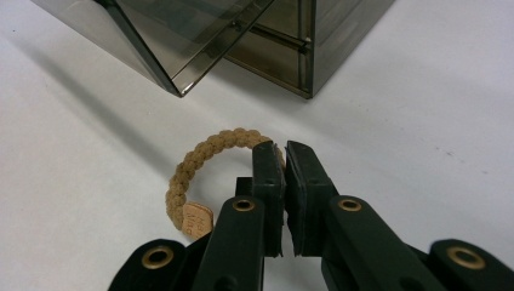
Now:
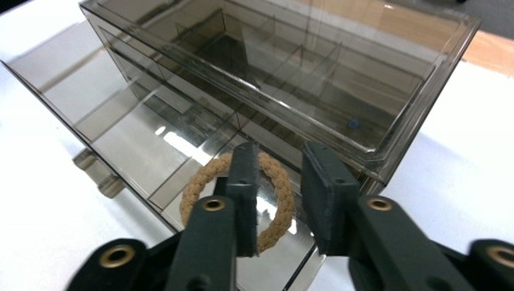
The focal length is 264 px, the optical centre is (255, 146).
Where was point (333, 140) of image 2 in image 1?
moved
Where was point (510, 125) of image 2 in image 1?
out of view
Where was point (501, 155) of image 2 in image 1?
out of view
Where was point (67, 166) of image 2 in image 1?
[19, 62]
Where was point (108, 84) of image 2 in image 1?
out of view
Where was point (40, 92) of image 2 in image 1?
out of view
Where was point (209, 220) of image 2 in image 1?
on the gripper
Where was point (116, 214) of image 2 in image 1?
[64, 98]
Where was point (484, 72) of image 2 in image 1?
out of view
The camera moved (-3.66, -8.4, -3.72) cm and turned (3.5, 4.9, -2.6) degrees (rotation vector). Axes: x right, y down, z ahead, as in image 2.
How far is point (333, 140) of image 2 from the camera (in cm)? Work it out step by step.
Match in image 1: it moved, so can't triangulate
Depth ≈ 10.7 cm
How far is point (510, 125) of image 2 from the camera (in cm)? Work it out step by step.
Match in image 1: out of view, so can't triangulate
Depth ≈ 23.1 cm
